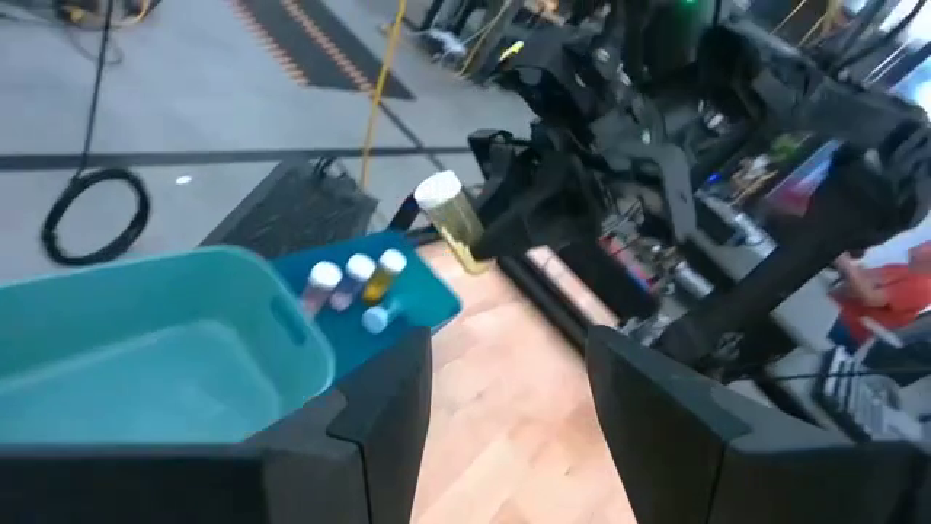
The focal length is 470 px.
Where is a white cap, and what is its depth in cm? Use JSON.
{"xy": [441, 187], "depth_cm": 26.4}
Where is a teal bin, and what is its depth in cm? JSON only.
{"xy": [163, 350], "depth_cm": 36.4}
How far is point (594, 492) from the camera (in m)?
0.522
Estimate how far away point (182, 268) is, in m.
0.350
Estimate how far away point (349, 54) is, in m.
3.221
